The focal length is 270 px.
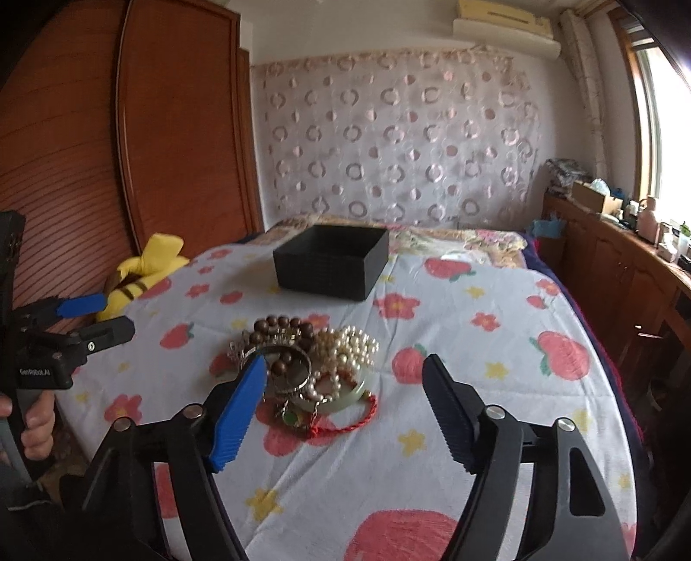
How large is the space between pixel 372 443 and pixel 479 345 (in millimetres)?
150

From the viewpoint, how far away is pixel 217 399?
77 millimetres

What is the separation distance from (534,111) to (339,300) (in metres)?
2.264

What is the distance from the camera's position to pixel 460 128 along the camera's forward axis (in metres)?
1.604

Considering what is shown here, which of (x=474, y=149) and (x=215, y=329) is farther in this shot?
(x=474, y=149)

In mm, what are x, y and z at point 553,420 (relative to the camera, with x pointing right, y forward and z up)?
(174, 151, -108)

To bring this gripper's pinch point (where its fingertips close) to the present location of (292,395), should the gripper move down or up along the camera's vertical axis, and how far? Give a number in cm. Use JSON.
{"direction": "down", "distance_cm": 4.3}

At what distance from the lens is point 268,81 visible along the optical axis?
1.735 m

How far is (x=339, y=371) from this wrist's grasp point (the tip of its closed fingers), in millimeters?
93

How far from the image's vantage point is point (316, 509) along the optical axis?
124mm

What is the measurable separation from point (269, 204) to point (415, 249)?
5.546 feet

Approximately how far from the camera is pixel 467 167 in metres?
1.745

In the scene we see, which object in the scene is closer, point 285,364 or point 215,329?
point 285,364

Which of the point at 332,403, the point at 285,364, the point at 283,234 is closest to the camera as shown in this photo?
the point at 332,403

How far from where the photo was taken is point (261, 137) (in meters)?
2.031

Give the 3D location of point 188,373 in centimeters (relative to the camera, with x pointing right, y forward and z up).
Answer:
(-15.9, 22.9, -8.4)

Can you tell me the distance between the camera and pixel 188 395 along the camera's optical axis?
0.205m

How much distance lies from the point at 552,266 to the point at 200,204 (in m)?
2.139

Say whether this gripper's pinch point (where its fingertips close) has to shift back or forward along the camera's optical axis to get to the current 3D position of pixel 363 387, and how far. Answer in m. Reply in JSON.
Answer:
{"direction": "forward", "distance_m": 0.072}

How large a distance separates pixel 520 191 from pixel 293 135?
1934 mm

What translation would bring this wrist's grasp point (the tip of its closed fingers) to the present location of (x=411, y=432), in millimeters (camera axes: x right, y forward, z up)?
(48, 43, -68)

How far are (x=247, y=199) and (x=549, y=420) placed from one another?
1.537 m

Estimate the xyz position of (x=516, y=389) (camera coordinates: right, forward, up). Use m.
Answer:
(0.153, 0.189, -0.087)

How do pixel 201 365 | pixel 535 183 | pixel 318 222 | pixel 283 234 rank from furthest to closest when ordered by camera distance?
pixel 535 183 → pixel 318 222 → pixel 283 234 → pixel 201 365

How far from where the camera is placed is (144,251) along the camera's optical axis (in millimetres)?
609

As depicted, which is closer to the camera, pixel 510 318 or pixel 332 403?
pixel 332 403

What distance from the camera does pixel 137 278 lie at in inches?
25.34
